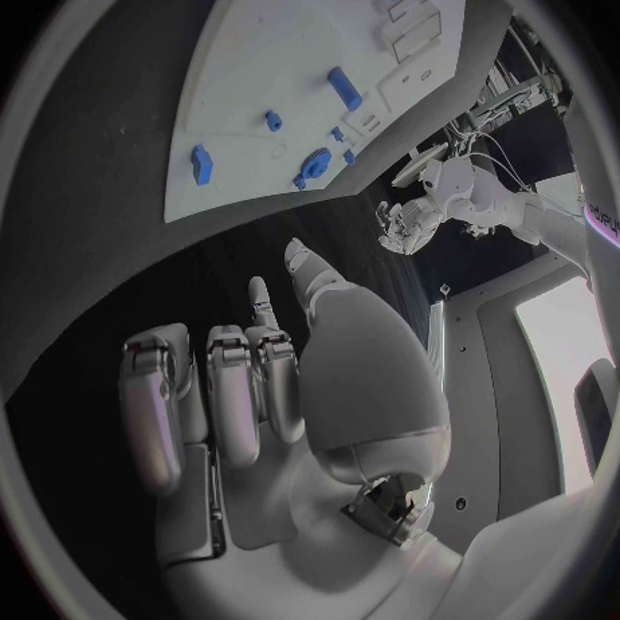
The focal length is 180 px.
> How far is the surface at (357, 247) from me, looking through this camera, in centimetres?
125.0
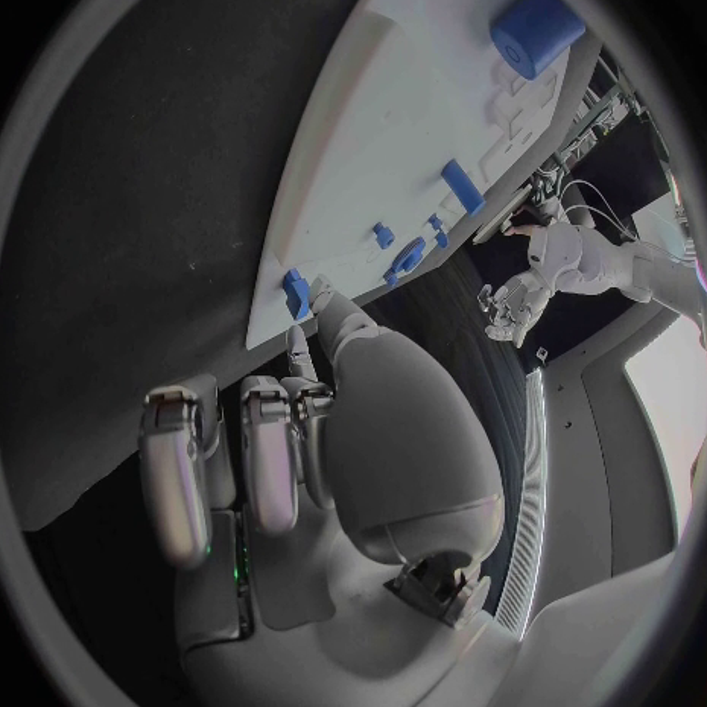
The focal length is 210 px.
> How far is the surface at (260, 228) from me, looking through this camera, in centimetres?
10.0
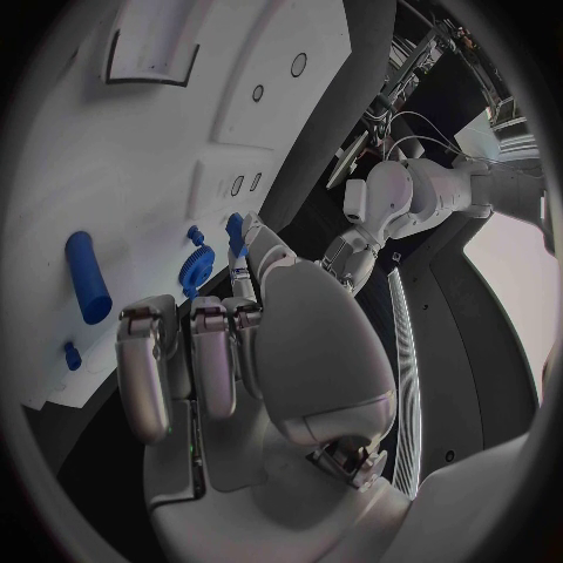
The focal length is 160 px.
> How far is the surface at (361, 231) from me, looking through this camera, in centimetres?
23.3
